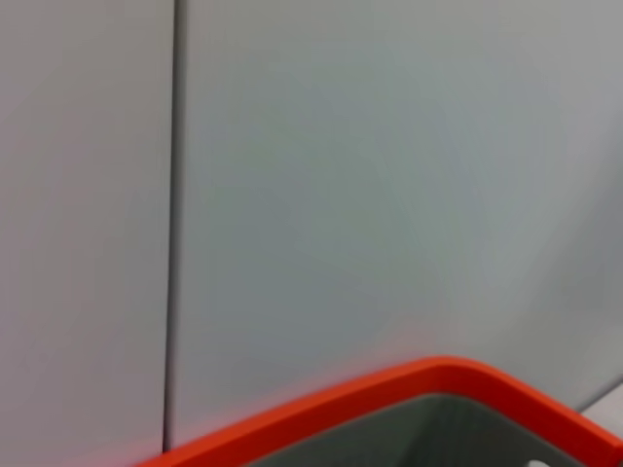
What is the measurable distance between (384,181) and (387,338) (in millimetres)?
112

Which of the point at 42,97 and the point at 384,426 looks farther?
the point at 384,426

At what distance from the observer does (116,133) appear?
22.0cm

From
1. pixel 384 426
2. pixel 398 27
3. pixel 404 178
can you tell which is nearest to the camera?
pixel 398 27

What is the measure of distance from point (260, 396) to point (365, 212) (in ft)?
0.38

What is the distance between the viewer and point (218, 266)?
27.5 cm

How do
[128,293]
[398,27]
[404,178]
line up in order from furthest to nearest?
[404,178]
[398,27]
[128,293]

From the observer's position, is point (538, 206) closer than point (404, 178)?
No

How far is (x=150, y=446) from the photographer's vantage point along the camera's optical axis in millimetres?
290

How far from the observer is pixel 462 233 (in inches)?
15.39

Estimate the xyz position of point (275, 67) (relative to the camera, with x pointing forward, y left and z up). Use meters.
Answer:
(0.253, 0.012, 0.072)

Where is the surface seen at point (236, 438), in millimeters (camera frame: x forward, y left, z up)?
(306, 35, -103)

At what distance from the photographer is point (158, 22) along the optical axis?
214 mm

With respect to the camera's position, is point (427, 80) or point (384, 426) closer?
point (427, 80)

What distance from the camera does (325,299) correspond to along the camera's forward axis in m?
0.33

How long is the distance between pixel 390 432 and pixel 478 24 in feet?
0.83

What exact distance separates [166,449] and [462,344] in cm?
24.2

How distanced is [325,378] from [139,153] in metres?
0.19

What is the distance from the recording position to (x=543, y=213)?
0.45m

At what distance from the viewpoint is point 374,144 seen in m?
0.31

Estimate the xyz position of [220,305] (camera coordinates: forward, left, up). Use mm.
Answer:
(285, 41, -33)

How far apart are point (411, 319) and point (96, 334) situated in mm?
212

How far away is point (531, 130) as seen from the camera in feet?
1.29
